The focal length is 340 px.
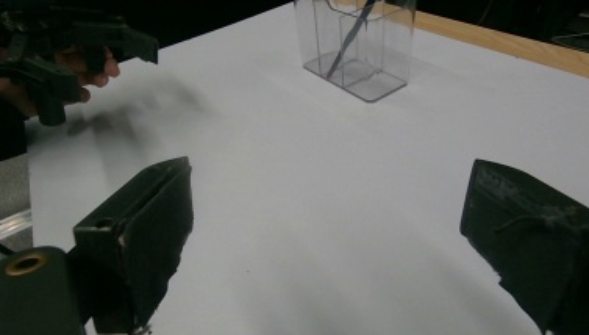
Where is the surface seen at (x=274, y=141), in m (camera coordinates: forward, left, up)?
(0.326, 0.019, 0.025)

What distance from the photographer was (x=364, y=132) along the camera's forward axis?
316 millimetres

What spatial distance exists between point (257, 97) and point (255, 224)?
0.593ft

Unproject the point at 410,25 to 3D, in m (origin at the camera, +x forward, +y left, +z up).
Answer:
(0.316, -0.109, 0.133)

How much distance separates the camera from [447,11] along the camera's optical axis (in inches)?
47.88

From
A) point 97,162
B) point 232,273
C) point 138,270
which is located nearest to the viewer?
point 138,270

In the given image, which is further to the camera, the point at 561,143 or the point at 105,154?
the point at 105,154

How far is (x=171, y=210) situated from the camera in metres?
0.08

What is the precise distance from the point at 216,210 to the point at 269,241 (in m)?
0.06

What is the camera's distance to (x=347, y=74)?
1.168ft

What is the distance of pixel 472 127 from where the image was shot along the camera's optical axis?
0.30 metres

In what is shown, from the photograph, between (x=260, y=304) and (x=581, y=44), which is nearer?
(x=260, y=304)

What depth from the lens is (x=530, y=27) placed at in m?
1.46

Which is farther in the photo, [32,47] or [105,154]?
[105,154]

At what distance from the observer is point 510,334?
0.587 feet

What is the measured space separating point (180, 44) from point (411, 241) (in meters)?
0.48

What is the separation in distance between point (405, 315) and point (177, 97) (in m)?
0.35

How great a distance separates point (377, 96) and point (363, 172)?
0.11 meters

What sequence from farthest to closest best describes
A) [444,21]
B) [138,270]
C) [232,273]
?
[444,21], [232,273], [138,270]

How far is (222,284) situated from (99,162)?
0.21 m

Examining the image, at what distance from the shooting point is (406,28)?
1.038 feet

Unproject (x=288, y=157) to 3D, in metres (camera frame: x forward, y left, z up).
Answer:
(0.305, 0.006, 0.009)

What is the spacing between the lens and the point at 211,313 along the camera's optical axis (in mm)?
210
